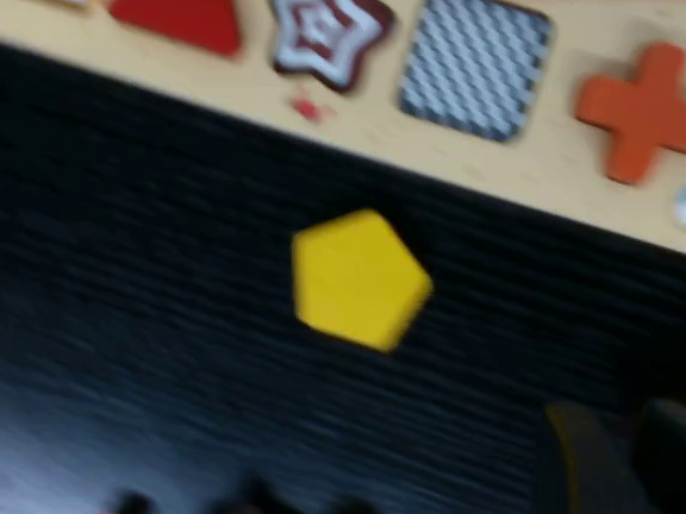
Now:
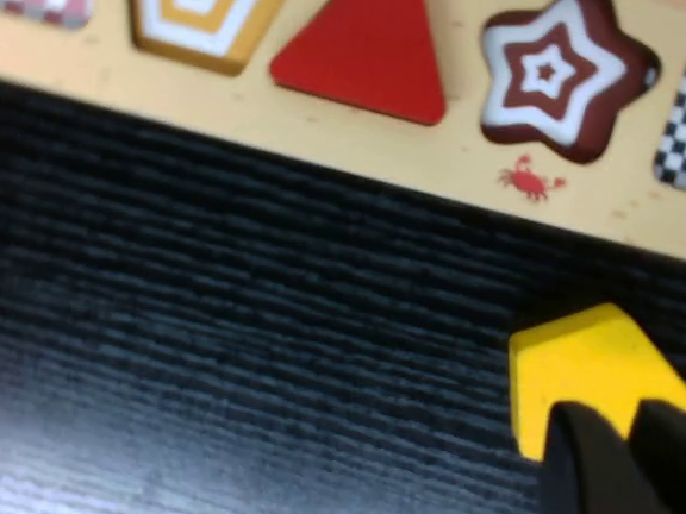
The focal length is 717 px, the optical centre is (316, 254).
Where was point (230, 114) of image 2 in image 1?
[84, 48]
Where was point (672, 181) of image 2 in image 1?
[413, 112]
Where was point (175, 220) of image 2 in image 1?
[41, 133]
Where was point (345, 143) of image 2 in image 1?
[172, 74]
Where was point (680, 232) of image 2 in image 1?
[420, 152]
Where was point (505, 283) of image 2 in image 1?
[297, 192]
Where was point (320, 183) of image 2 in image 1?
[156, 107]
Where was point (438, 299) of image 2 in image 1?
[247, 203]
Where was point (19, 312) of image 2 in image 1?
out of view
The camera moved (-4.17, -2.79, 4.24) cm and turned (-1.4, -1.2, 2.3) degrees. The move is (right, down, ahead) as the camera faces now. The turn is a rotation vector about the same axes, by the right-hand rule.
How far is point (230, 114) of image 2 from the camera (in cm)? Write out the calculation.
In image 1: (84, 48)
Lens distortion: small
Corrected for the turn = (84, 48) rotated by (1.4, 1.2, -2.3) degrees = (90, 40)
Shift in x = 90 - 230 = -140 px
Pixels from centre = 90 - 316 = -226 px
Depth = (focal length · move right - pixels from centre · move ahead) / shift = (717 · (-4.17) - (-226) · 4.24) / (-140) = (-2989.89 - (-958.24)) / (-140) = -2031.65 / (-140) = 14.5 cm
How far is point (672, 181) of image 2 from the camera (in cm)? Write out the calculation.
In image 1: (413, 112)
Lens distortion: small
Corrected for the turn = (413, 112) rotated by (1.4, 1.2, -2.3) degrees = (423, 89)
Shift in x = 423 - 672 = -249 px
Pixels from centre = 423 - 316 = 107 px
Depth = (focal length · move right - pixels from centre · move ahead) / shift = (717 · (-4.17) - 107 · 4.24) / (-249) = (-2989.89 - 453.68) / (-249) = -3443.57 / (-249) = 13.8 cm
